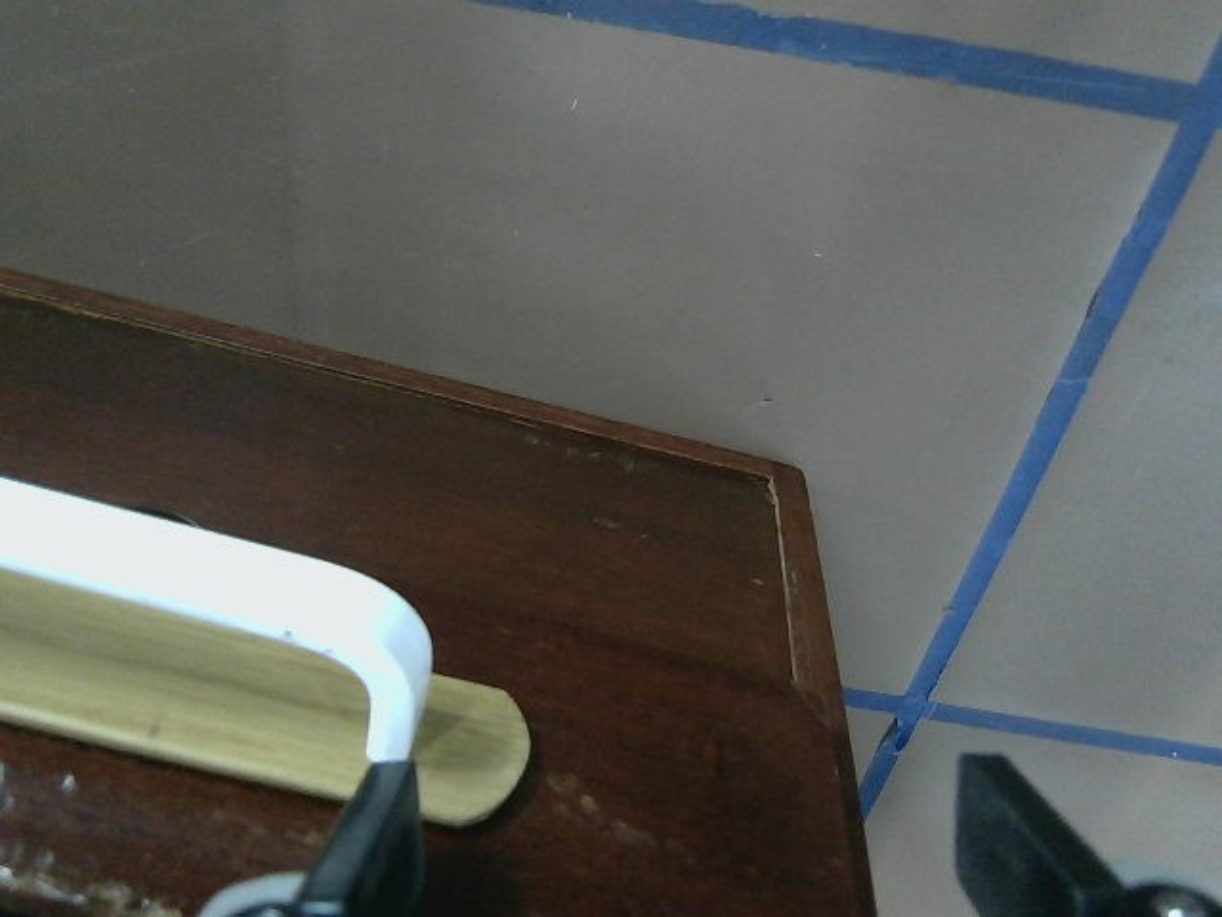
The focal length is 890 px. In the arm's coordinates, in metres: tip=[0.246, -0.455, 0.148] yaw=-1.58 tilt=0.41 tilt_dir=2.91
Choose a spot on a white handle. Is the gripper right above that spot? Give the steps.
White handle: at (176, 568)
Going straight down, the gripper lands at: (691, 403)
Offset right in the image ≈ -0.079 m
Offset up in the image ≈ 0.047 m, after correcting for the viewing angle (in raw pixels, the point is below the landing spot)
Image right, in the arm's axes = (cos(yaw), sin(yaw)) = (cos(-1.58), sin(-1.58)) = (-0.009, -1.000)
Image up, in the arm's axes = (-sin(yaw), cos(yaw)) = (1.000, -0.009)
Move = offset right × image right + offset up × image up = -0.079 × (-0.009, -1.000) + 0.047 × (1.000, -0.009) = (0.048, 0.079) m
New position = tip + move = (0.246, -0.455) + (0.048, 0.079) = (0.294, -0.376) m
Length of the move = √(0.048² + 0.079²) = 0.092 m
Lined up (within 0.02 m)? 0.092 ≥ 0.02, so no
